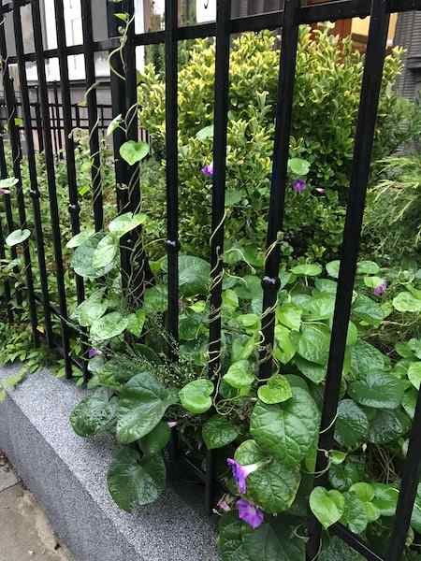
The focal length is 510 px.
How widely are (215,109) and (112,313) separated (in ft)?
2.06

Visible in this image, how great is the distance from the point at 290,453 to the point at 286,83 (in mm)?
665

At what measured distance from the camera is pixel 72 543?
1666mm

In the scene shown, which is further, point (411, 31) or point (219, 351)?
point (411, 31)

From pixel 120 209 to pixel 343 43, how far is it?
1.43m

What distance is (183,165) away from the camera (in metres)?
2.13

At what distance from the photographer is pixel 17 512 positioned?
1922mm

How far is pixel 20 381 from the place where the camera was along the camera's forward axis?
6.45 feet

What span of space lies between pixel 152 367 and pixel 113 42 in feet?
2.75

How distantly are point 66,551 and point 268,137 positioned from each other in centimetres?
164

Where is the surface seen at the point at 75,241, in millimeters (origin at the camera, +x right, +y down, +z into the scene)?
(-382, -110, 1447)

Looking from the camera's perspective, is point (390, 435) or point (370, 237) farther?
point (370, 237)

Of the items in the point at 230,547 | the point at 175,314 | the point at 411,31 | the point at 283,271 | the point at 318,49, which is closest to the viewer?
the point at 230,547

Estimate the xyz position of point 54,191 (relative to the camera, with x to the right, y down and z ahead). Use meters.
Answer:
(-0.53, -0.30, 1.73)

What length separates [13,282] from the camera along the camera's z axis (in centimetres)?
249

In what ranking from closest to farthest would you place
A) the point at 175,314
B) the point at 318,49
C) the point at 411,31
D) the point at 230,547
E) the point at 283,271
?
1. the point at 230,547
2. the point at 175,314
3. the point at 283,271
4. the point at 318,49
5. the point at 411,31

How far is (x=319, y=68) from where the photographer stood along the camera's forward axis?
1.98 meters

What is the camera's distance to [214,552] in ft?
4.13

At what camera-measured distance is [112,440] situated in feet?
5.29

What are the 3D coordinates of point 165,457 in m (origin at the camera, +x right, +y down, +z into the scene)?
(-0.13, 0.52, 1.50)

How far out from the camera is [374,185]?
2537 mm

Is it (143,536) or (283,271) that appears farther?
(283,271)

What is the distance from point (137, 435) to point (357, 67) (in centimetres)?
177
